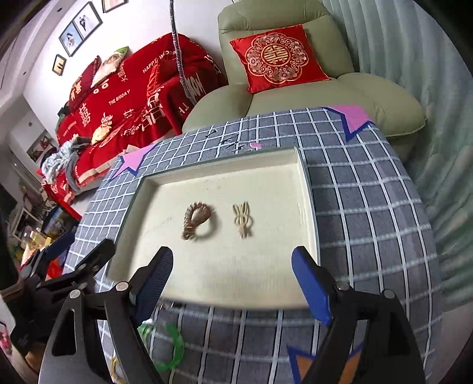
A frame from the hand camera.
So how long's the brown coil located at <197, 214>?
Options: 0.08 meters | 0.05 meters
0.05 meters
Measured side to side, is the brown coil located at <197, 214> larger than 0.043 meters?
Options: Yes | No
No
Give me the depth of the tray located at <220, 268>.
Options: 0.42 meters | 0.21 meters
0.21 meters
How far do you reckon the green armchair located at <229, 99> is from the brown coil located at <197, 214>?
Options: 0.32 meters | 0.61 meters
0.61 meters
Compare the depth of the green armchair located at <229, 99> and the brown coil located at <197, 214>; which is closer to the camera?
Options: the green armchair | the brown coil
the brown coil
